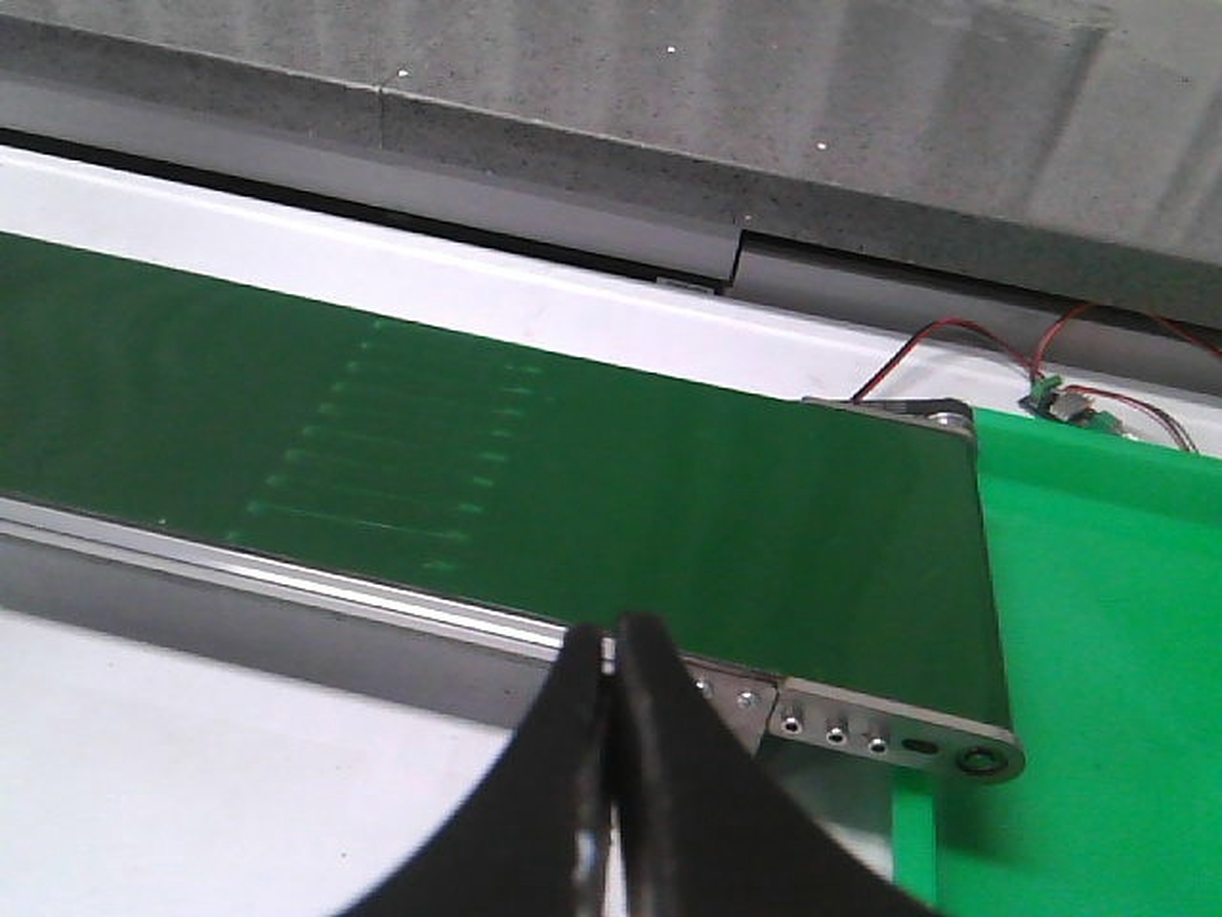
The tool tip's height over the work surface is 221 mm.
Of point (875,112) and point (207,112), point (207,112) is lower.
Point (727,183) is 79 mm above the work surface.
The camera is 324 mm above the work surface.
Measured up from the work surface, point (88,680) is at 0 mm.
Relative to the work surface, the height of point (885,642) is 64 mm.
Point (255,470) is 66 mm above the work surface.
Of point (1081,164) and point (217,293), point (1081,164) is higher.
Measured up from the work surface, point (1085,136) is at 88 mm.
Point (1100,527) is 0 mm above the work surface.
